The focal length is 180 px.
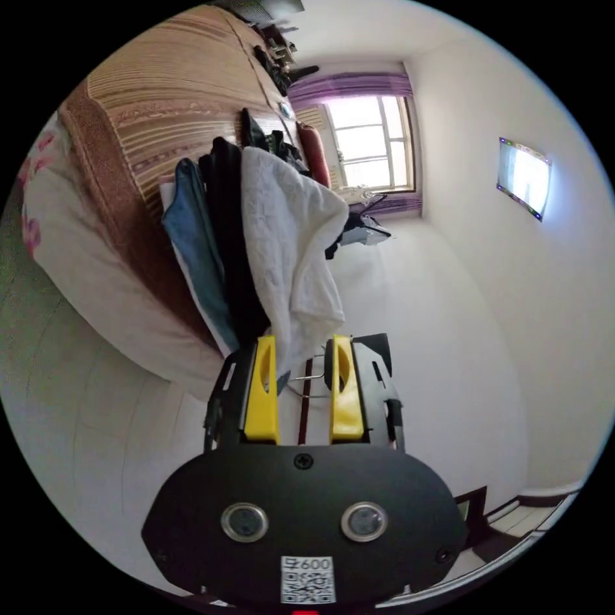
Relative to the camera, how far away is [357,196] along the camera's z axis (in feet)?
14.485

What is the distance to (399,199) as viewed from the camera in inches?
220.96

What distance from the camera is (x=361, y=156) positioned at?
4.967 meters

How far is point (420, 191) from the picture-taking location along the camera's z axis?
5147mm

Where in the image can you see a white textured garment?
(287, 243)

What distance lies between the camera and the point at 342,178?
5577mm

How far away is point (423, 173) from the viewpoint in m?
4.510

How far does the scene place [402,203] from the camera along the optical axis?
5700 millimetres

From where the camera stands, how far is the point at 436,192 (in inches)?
166.31
